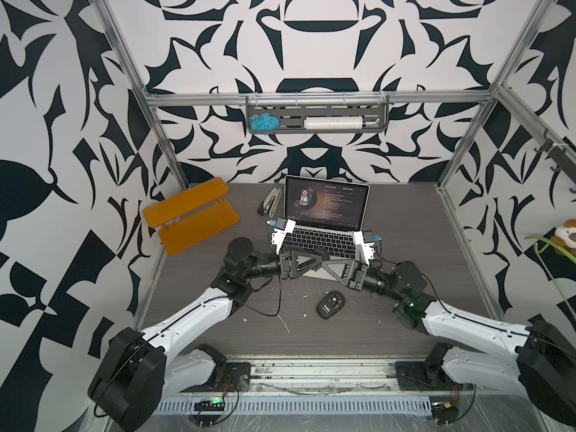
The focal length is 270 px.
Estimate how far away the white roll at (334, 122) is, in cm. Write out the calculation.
True size ~ 20.4 cm
Edge pixels: (304, 122), (365, 122)
Size in the image = 365 - 304 = 61 px
Depth = focal length * true size / size in the image = 270 * 20.4 / 61 = 90.3 cm
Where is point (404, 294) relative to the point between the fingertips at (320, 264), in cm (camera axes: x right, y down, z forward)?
17.9, 5.2, -7.3
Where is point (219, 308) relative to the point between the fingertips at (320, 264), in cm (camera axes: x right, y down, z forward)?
-21.5, 6.7, -11.8
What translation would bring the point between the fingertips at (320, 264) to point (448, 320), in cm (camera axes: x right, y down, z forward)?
24.8, 8.8, -12.6
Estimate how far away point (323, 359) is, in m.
0.789
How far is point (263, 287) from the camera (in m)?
0.681
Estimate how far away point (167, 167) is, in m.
1.134
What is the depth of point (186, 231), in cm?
105.3
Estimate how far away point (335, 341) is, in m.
0.824
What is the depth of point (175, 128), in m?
1.037
